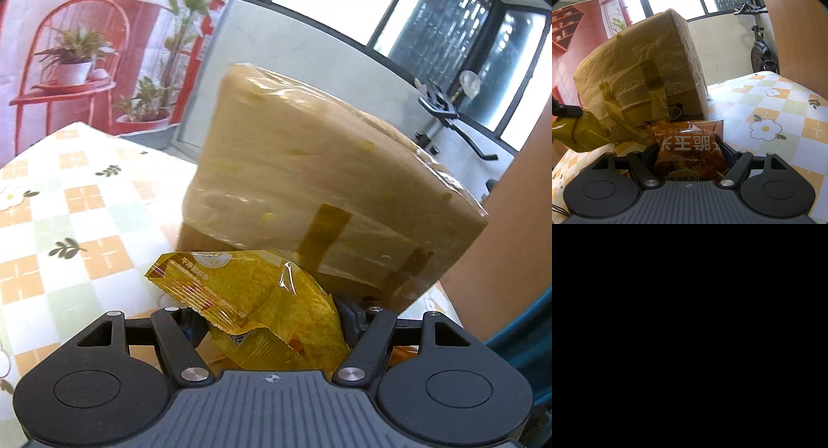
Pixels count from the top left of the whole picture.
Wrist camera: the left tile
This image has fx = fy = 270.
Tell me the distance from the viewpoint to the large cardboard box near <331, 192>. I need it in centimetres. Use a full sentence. The distance from the camera to the large cardboard box near <331, 192> comes out to 20.0 centimeters.
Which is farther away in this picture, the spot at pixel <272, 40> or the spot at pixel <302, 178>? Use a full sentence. Of the pair the spot at pixel <272, 40> and the spot at pixel <302, 178>, the one farther out is the spot at pixel <272, 40>.
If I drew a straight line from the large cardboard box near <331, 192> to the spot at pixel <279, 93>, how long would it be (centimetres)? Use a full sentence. The direct distance between the large cardboard box near <331, 192> and the spot at pixel <279, 93> works out to 8.4 centimeters.
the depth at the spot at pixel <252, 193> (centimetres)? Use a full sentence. Judging by eye, the spot at pixel <252, 193> is 20.4 centimeters from the camera.
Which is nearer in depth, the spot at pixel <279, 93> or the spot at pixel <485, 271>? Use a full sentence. Depth-wise, of the spot at pixel <279, 93> and the spot at pixel <485, 271>, the nearer is the spot at pixel <279, 93>.
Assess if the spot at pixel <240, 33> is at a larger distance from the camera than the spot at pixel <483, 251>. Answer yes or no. yes
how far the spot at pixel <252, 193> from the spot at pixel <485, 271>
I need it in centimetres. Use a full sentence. distance from the spot at pixel <252, 193> to the spot at pixel <485, 271> is roughly 55.8 centimeters
